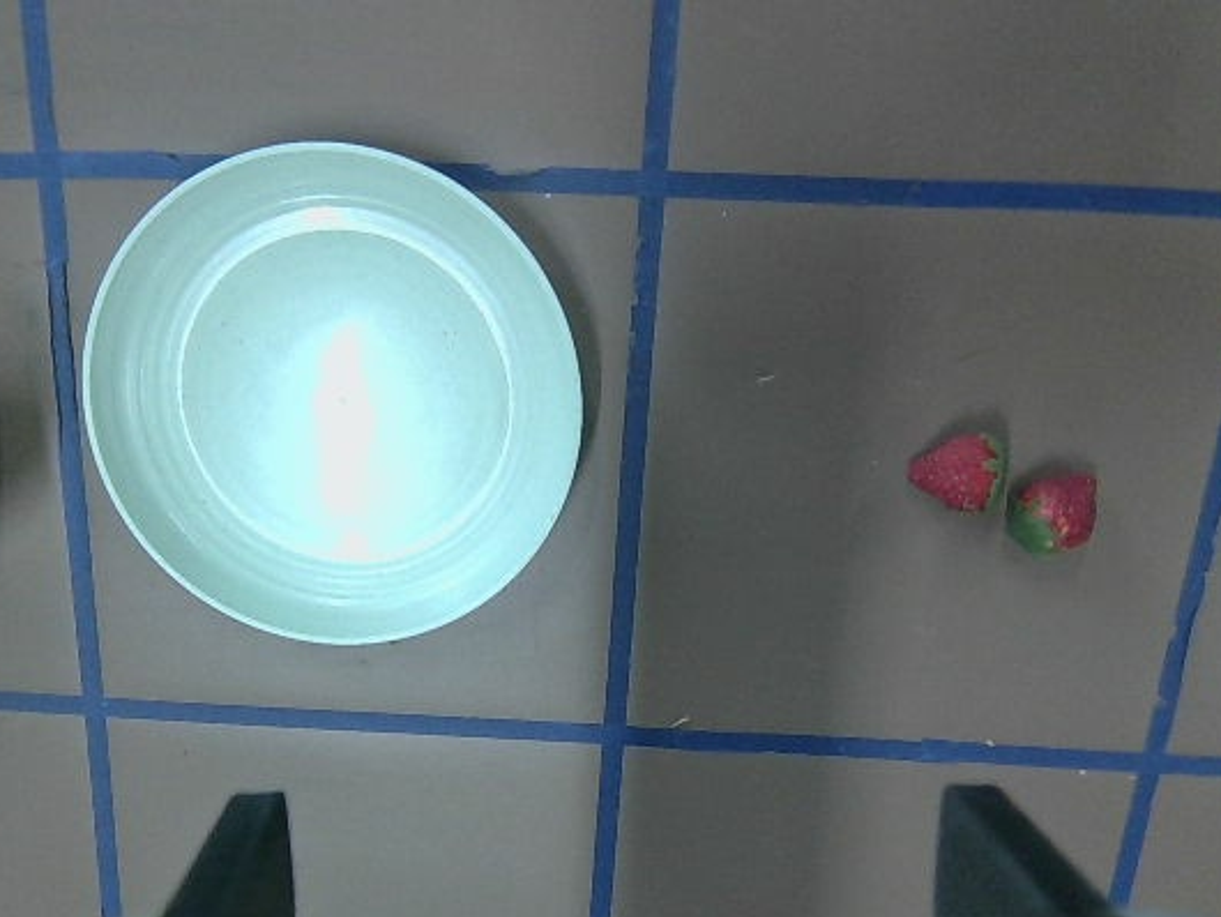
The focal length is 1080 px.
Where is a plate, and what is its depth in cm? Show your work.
Position in the image: (335, 392)
Edge pixels: (331, 144), (331, 641)
Size in pixels = 641 - 144 = 497 px
Actual size ≈ 19.5 cm
Depth = focal length × actual size / size in pixels = 1080 × 19.5 / 497 = 42.4 cm
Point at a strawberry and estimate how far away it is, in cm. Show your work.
Position in the image: (964, 471)
Edge pixels: (908, 473), (1003, 473)
Size in pixels = 1003 - 908 = 95 px
Actual size ≈ 3.5 cm
Depth = focal length × actual size / size in pixels = 1080 × 3.5 / 95 = 39.8 cm
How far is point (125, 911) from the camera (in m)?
0.527
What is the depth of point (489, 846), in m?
0.505
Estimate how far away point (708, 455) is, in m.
0.445
